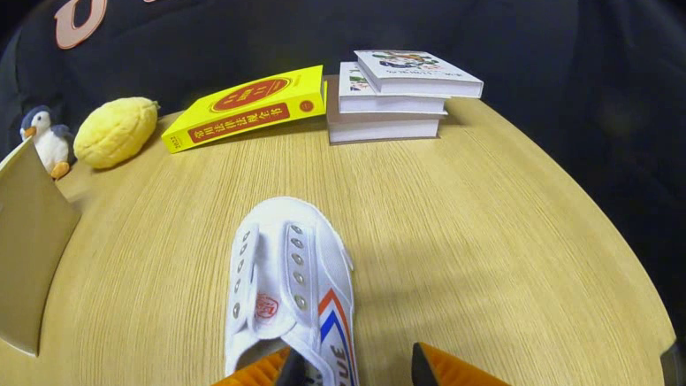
Query: The wood-grain tabletop at [487, 257] and the white canvas shoe at [298, 318]: which of them is farther from the lens?
Result: The wood-grain tabletop, by depth.
Query: What's the distance from my viewpoint to pixel [233, 133]?
Result: Roughly 0.413 m from the viewpoint.
Query: What's the depth of pixel [322, 345] in this frame?
Result: I'd say 0.121 m.
Query: Find the distance between pixel [336, 100] and the camera.
Result: That's 0.425 m.
Query: does pixel [239, 110] exceed 0.2 m in distance from the camera
Result: Yes
Query: Which is at less depth: pixel [455, 204] or pixel [569, 346]?
Result: Pixel [569, 346] is nearer.
Query: Pixel [467, 49]: more than 0.99 m from the lens or not?
Result: No
Query: dist the wood-grain tabletop at [487, 257] to pixel [336, 100]?
Result: Somewhere around 0.332 m.
